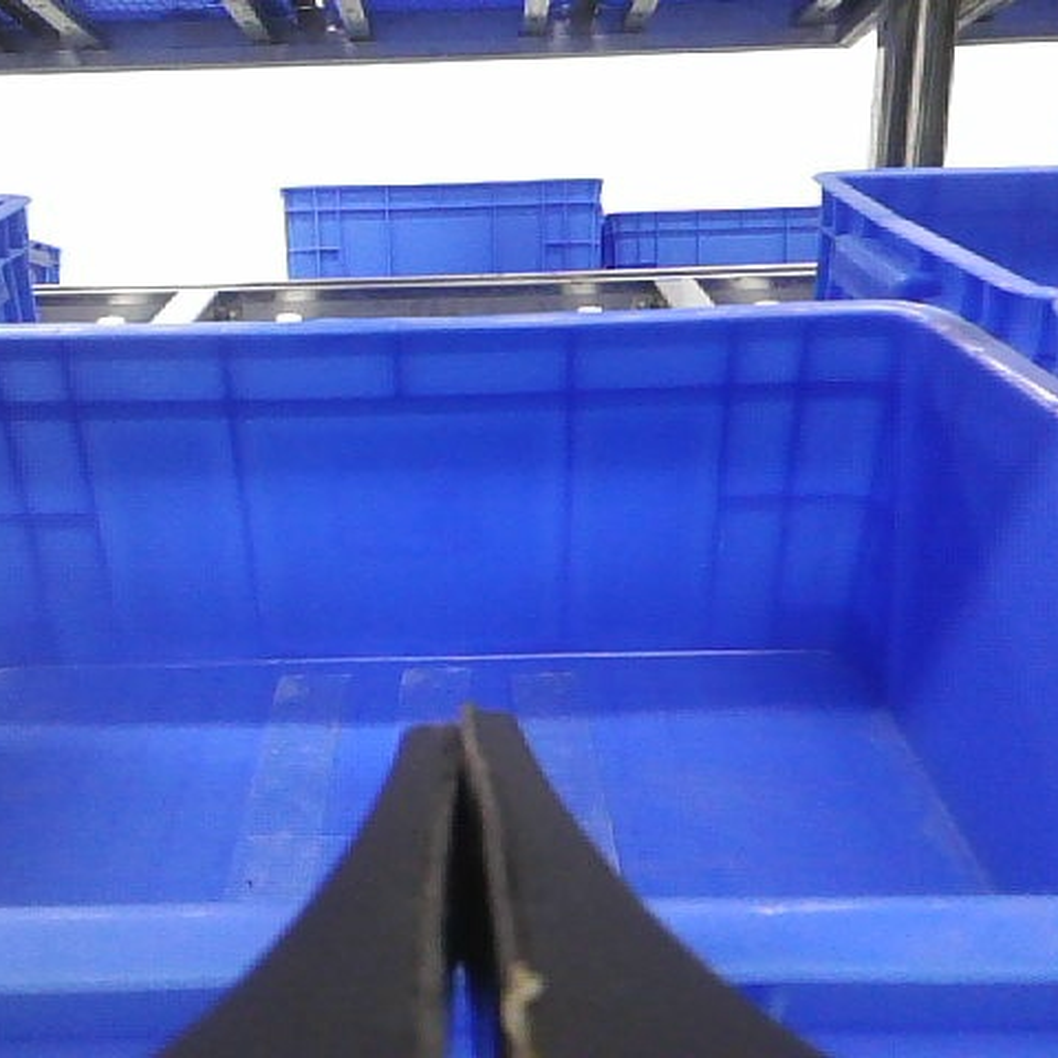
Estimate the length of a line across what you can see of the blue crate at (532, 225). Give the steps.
Real size ≈ 37.8 cm
Opposite edges: (288, 234), (601, 224)
Size in the image = √((601 − 288)² + (234 − 224)²) = 313 px
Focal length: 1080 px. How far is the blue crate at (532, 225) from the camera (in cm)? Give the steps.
Depth = focal length × real size / size in the image = 1080 × 37.8 / 313 = 130.4 cm
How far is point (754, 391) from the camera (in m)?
0.427
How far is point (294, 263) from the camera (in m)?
1.313
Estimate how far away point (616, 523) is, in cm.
45.1
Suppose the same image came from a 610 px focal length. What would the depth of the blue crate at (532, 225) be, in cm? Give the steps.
Depth = focal length × real size / size in the image = 610 × 37.8 / 313 = 73.7 cm
